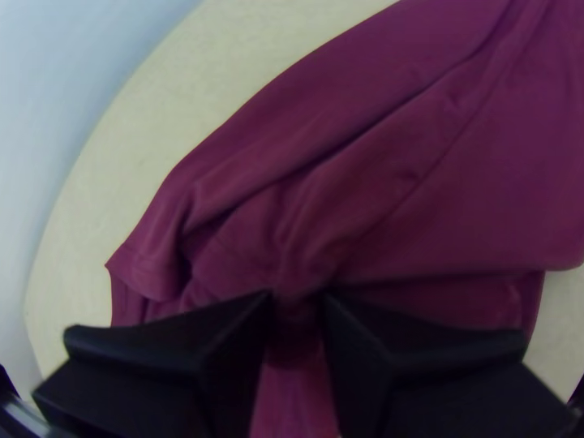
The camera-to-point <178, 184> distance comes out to 153 mm.
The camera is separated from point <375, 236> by 110 mm.
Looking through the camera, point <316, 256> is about 112 mm away.
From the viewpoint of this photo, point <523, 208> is 92 mm away.
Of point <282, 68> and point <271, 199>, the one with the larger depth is point <282, 68>.
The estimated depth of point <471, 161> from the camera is 104 mm.
